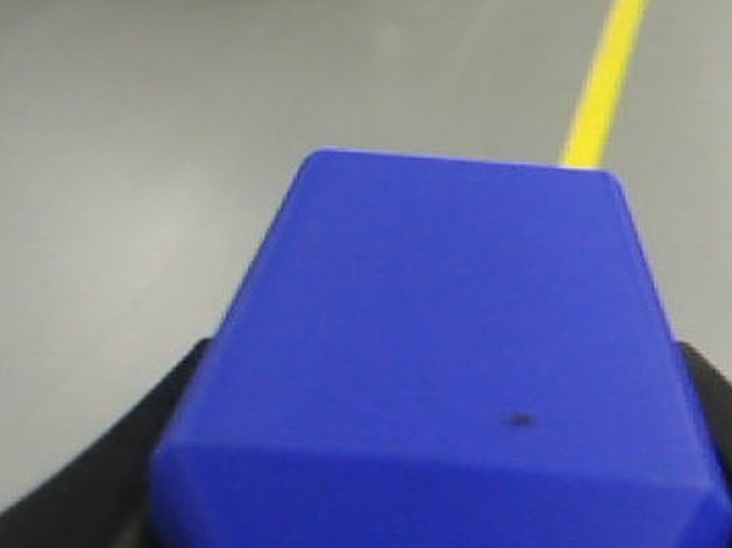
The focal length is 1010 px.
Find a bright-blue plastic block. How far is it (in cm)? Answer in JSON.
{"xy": [437, 473], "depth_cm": 8.2}
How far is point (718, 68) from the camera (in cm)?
188.6
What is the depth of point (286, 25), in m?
1.901
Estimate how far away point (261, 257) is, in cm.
10.9
